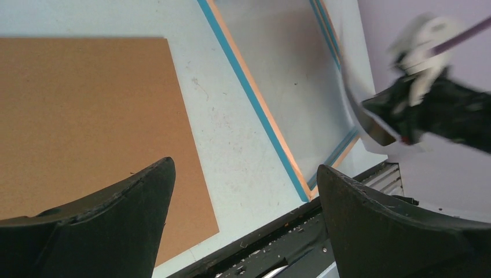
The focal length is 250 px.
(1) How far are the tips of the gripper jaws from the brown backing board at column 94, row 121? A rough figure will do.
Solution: 10 inches
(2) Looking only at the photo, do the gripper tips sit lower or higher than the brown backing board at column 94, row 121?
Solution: lower
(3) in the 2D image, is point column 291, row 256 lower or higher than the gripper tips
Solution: lower
